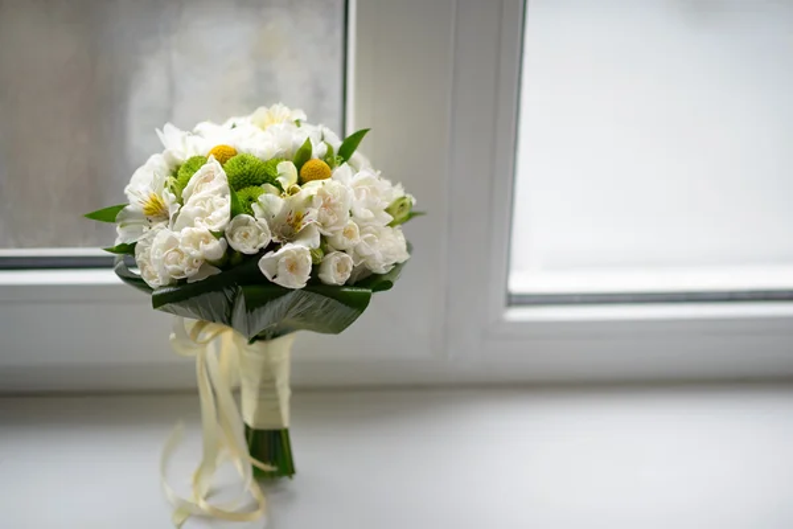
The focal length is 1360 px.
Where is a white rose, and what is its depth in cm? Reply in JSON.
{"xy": [205, 200], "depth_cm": 103.7}
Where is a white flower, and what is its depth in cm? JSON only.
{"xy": [147, 200], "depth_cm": 108.5}
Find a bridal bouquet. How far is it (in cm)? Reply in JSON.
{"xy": [257, 267], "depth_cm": 104.1}
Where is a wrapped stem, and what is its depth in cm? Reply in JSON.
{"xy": [267, 404], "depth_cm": 117.5}
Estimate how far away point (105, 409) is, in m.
1.323
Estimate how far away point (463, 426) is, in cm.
131.3
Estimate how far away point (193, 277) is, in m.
1.038
